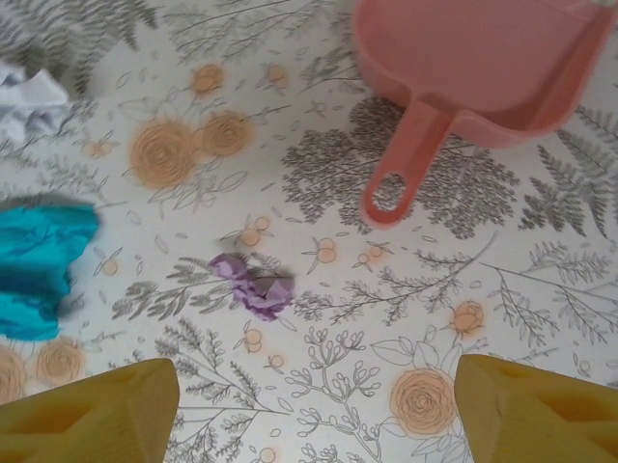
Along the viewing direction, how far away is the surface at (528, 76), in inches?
9.3
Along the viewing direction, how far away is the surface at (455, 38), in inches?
9.4
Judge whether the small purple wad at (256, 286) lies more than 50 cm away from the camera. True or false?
false
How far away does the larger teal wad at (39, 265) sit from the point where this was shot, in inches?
8.7
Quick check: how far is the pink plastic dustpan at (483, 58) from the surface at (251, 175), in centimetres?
16.5
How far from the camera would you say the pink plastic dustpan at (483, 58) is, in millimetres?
238
